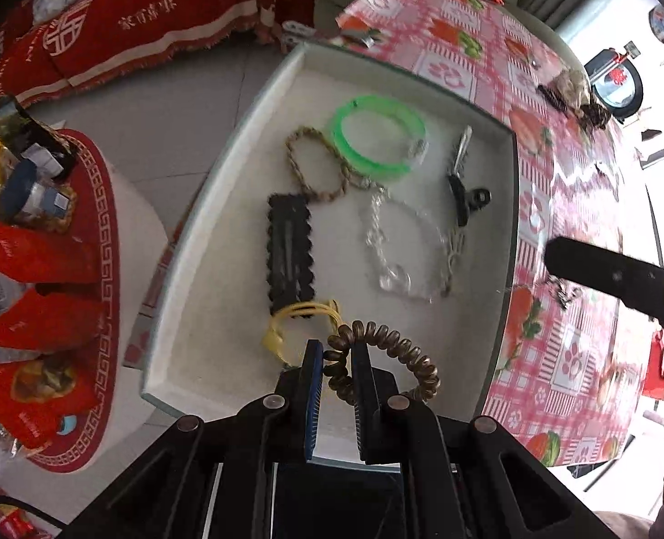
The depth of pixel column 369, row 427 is 7.1 cm.
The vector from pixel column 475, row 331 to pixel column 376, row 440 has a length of 15.2 cm.
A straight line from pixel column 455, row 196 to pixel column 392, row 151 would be 6.0 cm long.
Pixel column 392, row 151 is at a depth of 20.1 cm.
